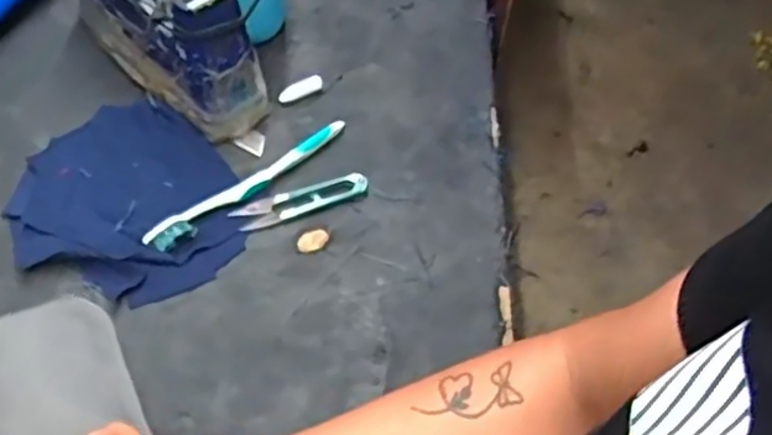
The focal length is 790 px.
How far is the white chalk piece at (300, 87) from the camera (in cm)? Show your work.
Edges: (277, 99), (322, 80)
True span across the view ≈ 4.0 cm
Apparent span = √((322 − 277)² + (99 − 80)²) = 49 px
Depth = focal length × true span / apparent span = 790 × 4.0 / 49 = 64.5 cm
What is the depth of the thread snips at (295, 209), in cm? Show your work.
Edges: (239, 228), (367, 187)
True span across the view ≈ 10.0 cm
Apparent span = √((367 − 239)² + (228 − 187)²) = 134 px
Depth = focal length × true span / apparent span = 790 × 10.0 / 134 = 59.0 cm
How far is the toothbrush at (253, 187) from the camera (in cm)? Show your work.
Edges: (142, 243), (344, 126)
True span across the view ≈ 17.4 cm
Apparent span = √((344 − 142)² + (243 − 126)²) = 233 px
Depth = focal length × true span / apparent span = 790 × 17.4 / 233 = 59.0 cm
